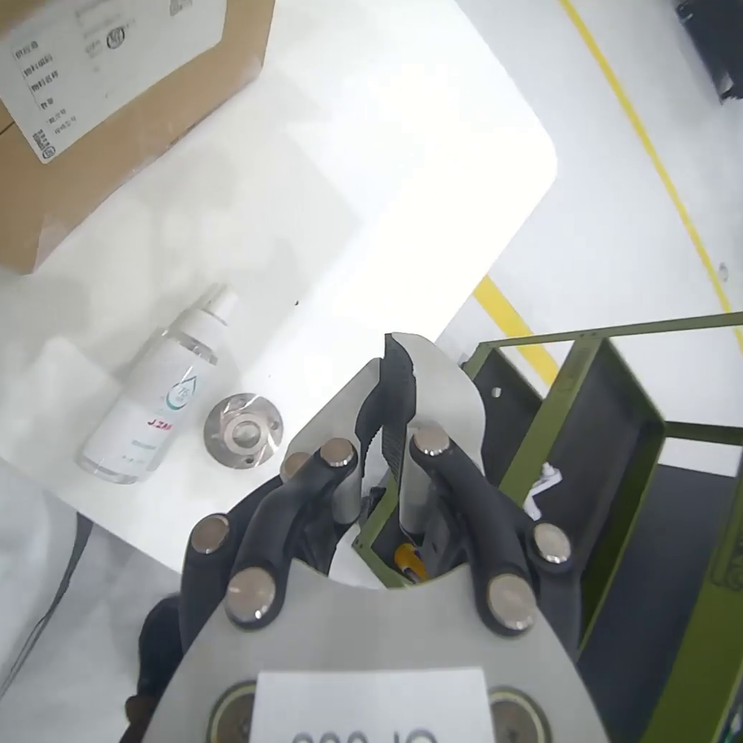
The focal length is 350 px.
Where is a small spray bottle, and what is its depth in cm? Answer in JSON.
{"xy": [156, 398], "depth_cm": 21.2}
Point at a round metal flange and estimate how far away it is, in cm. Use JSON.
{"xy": [244, 431], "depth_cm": 25.3}
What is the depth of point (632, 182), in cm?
167.2
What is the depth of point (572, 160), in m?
1.448
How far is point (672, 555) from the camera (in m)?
0.772
